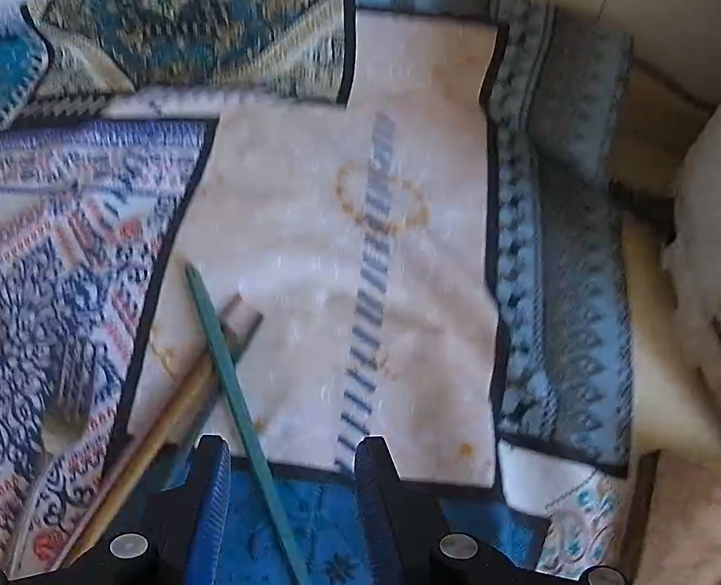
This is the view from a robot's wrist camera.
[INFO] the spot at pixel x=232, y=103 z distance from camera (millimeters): 288
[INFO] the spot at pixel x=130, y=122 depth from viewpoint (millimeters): 285
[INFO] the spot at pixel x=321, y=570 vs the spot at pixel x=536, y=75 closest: spot at pixel x=321, y=570
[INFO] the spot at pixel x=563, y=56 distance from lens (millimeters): 259
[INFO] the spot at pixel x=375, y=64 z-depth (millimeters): 305
